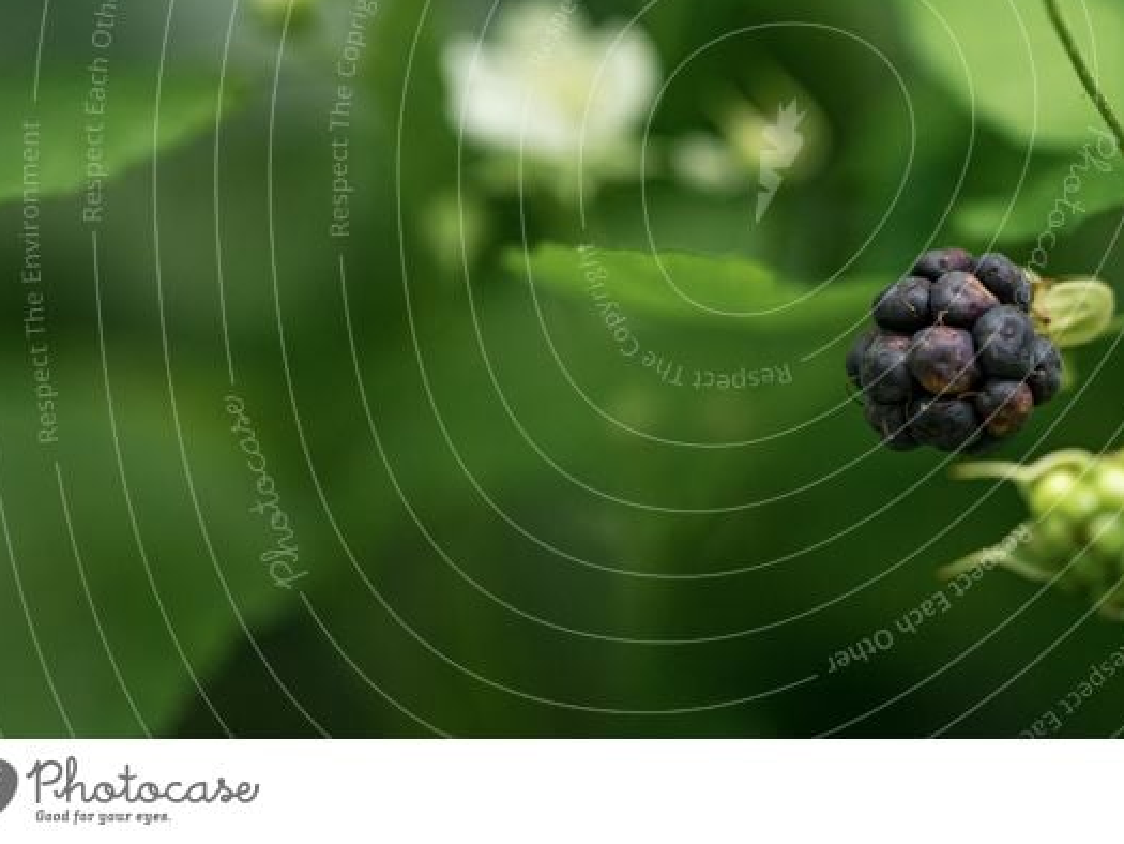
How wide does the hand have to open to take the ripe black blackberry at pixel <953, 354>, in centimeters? ~1.5 centimeters
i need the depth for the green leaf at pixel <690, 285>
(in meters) ~0.221 meters
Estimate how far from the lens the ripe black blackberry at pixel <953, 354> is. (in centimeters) ~20.6 centimeters
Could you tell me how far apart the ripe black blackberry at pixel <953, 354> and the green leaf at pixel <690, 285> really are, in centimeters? ~2.4 centimeters
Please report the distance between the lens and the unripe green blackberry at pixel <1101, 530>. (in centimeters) ~20.4 centimeters
